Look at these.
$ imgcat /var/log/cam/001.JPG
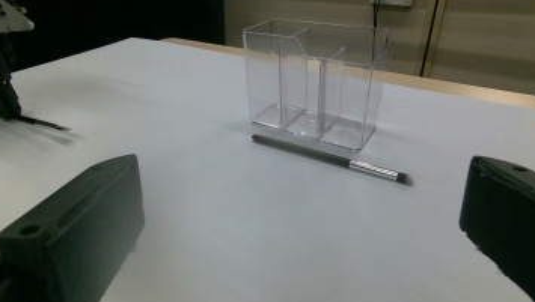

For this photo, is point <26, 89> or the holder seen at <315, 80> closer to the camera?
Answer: the holder seen at <315, 80>
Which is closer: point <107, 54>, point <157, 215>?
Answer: point <157, 215>
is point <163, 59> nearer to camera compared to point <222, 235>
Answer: no
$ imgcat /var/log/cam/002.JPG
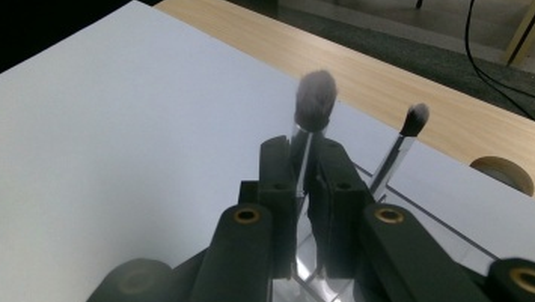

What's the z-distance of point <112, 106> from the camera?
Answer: 14.4 inches
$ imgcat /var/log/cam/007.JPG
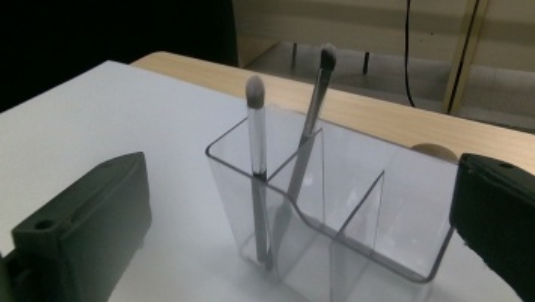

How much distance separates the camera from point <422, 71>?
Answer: 67.9 inches
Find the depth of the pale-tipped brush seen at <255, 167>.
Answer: 6.5 inches
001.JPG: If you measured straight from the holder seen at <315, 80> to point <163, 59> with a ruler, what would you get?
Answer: 14.5 inches
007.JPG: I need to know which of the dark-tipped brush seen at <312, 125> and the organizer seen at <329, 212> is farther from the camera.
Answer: the organizer
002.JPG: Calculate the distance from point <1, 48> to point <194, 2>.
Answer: 21.2 inches
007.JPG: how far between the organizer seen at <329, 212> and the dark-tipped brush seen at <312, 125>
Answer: 3.1 inches
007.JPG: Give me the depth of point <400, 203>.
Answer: 7.4 inches
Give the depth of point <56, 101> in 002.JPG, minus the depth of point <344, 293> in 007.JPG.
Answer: 8.2 inches
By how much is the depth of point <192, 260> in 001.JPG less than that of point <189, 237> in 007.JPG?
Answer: 2.0 inches
